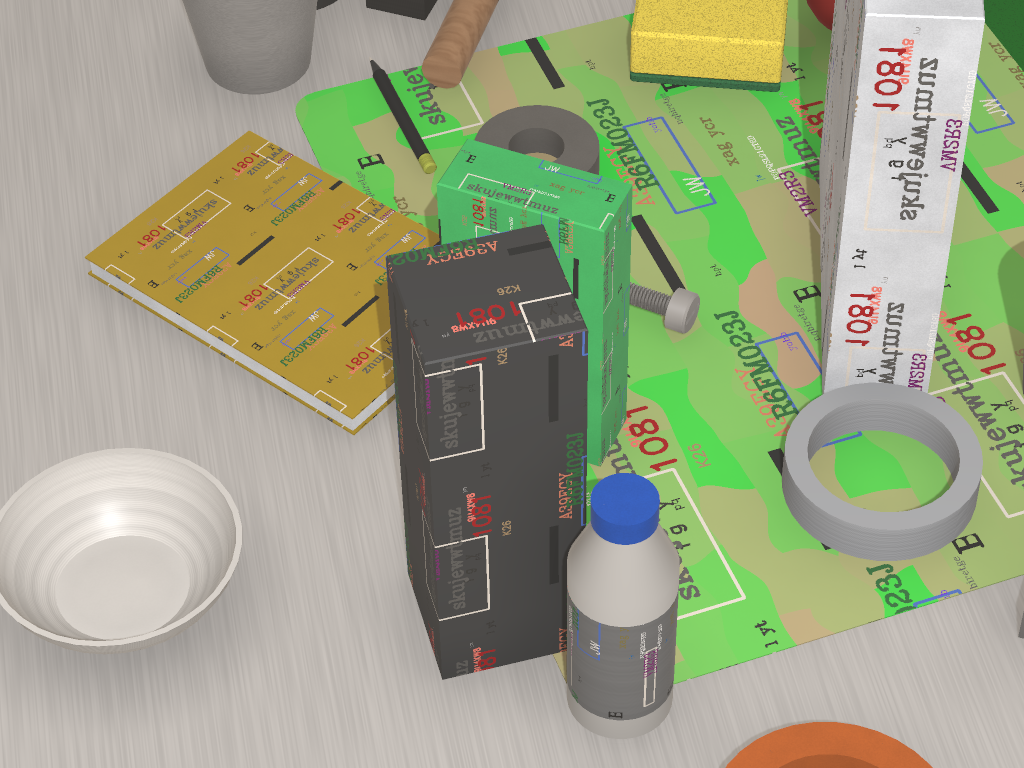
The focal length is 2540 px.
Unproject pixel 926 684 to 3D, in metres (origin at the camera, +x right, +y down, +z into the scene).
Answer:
(0.197, 0.143, 1.206)

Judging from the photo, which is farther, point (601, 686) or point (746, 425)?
point (746, 425)

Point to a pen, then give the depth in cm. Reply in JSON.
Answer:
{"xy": [403, 118], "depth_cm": 147.8}

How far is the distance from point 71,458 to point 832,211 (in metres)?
0.408

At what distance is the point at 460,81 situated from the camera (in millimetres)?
1500

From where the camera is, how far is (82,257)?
4.641 ft

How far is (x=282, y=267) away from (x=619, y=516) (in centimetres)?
36.1

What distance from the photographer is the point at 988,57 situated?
1.520 meters

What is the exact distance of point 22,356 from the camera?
1.363m

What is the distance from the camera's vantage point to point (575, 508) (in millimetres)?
1146

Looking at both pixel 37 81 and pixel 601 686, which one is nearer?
pixel 601 686

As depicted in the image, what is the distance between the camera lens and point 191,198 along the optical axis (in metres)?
1.426

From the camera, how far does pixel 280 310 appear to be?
1364 millimetres

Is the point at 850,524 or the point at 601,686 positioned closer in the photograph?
the point at 601,686

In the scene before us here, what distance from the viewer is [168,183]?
1455 mm

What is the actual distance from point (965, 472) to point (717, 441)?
130mm

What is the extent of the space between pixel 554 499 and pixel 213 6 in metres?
0.452

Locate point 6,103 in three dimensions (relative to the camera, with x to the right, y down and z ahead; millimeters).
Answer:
(-300, -166, 1506)
